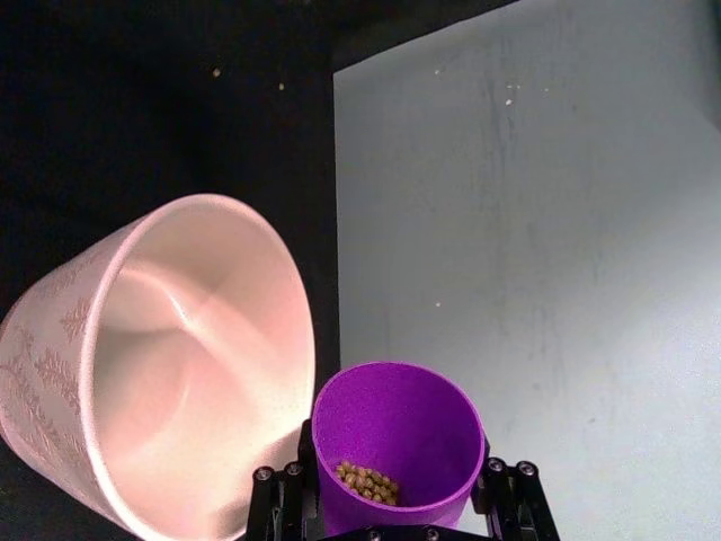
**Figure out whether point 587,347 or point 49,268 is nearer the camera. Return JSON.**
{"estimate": "point 49,268"}

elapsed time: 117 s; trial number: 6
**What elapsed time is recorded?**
The recorded elapsed time is 117 s.

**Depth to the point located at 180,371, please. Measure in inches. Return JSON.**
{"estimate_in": 9.3}

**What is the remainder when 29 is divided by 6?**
The remainder is 5.

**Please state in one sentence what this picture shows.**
The picture shows a gripper holding a purple cup with small, round, tan grains inside, next to a larger pale pink container that appears empty.

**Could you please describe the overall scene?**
A black gripper at the bottom of the view holds a purple cup containing a small quantity of tan grains. To its left is a larger pale pink container with a leafy pattern on its outer side. The background consists of a black surface on the left and a grey surface on the right, with a few small specks scattered about.

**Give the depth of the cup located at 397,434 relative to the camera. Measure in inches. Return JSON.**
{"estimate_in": 6.6}

